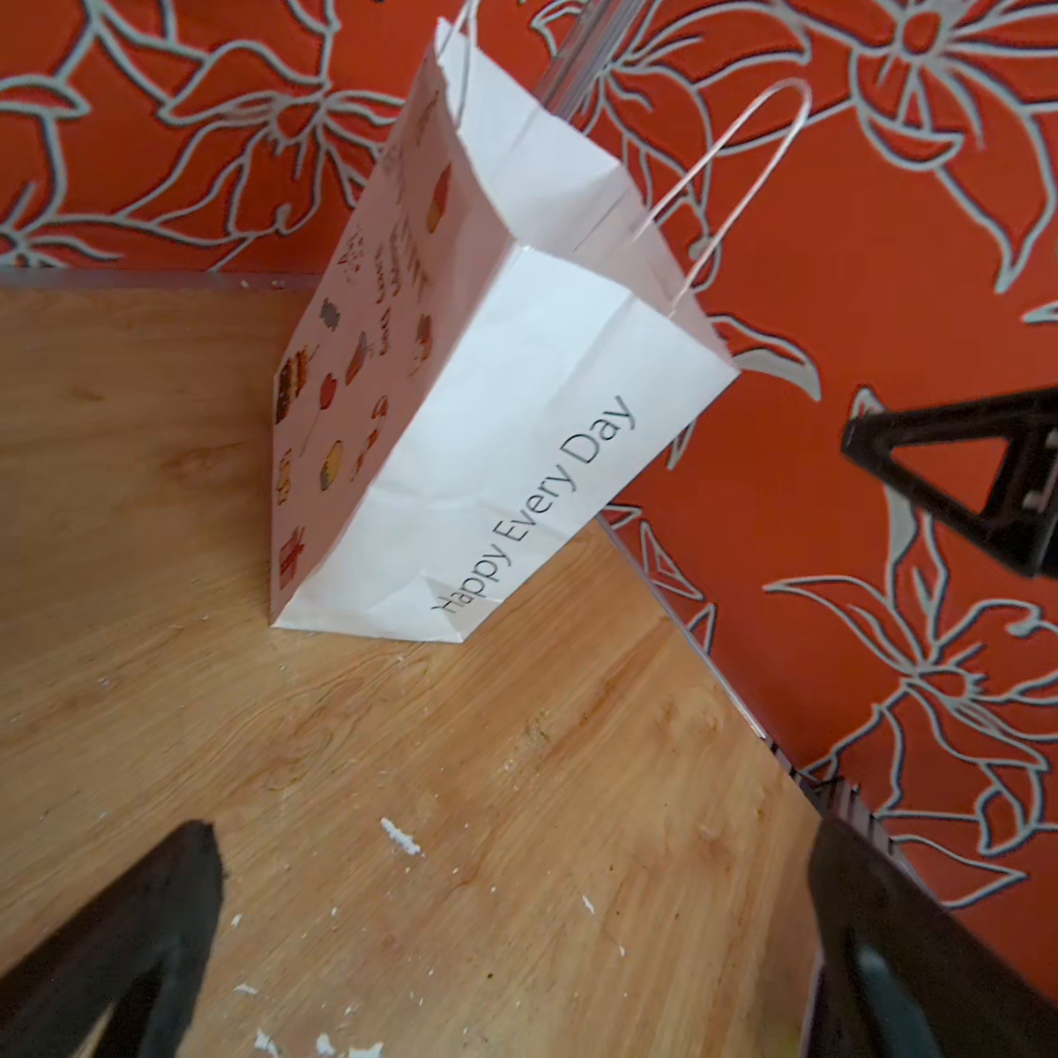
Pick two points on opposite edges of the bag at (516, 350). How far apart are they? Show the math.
Actual size ≈ 33.7 cm
Opposite edges: (382, 637), (609, 154)
Size in pixels = √((609 - 382)² + (637 - 154)²) = 534 px
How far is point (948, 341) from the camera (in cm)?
51.4
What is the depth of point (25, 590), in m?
0.299
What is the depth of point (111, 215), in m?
0.431
